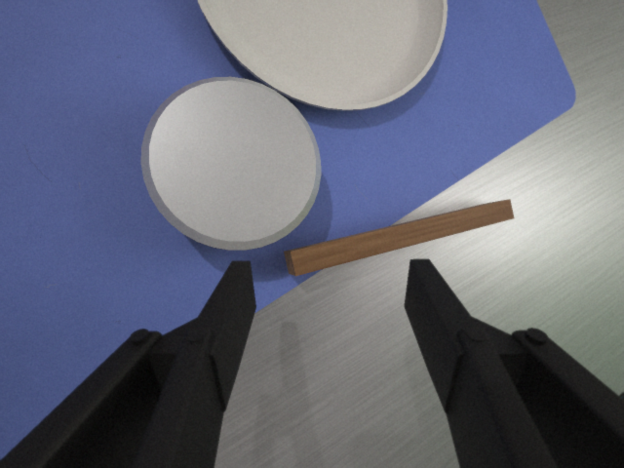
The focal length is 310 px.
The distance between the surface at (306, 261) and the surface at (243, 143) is 6.9 centimeters.
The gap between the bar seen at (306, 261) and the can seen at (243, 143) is 0.9 centimeters.
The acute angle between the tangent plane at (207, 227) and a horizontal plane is 0 deg.
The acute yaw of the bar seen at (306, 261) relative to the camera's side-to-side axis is 13 deg.
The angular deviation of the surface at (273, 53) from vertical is 90 deg.
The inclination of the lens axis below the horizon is 73 deg.
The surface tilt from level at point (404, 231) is 0 deg.
